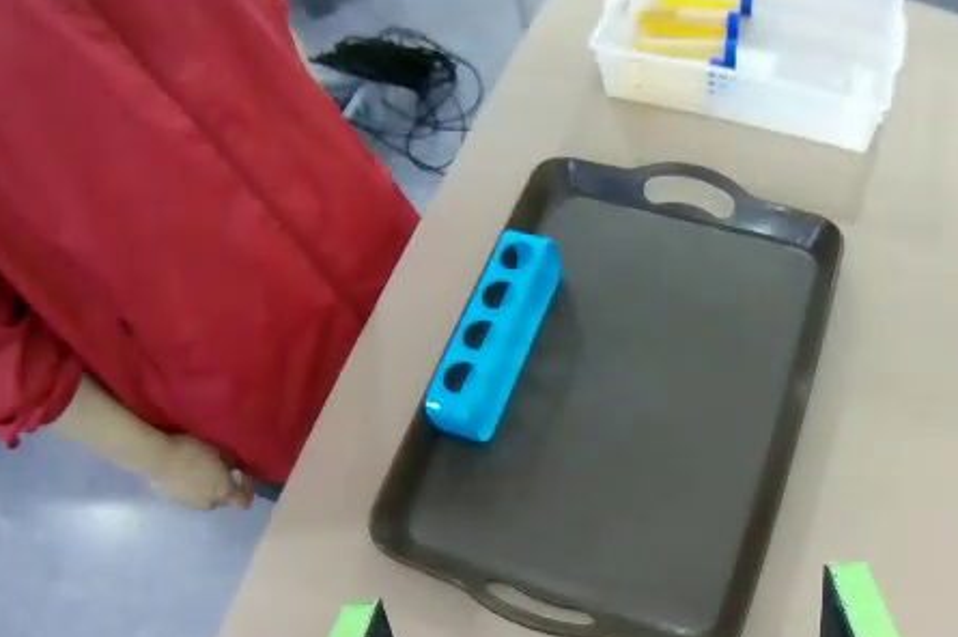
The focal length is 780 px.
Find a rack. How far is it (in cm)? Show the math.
Location: (494, 332)
Edges: (451, 433), (539, 234)
Size in pixels = √((539 − 451)² + (433 − 234)²) = 218 px
True size ≈ 17.6 cm
Distance from the camera = focal length × true size ÷ size in pixels = 780 × 17.6 ÷ 218 = 63.0 cm
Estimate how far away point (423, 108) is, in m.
2.06
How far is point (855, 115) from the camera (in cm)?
64.8
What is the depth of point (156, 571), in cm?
160.5
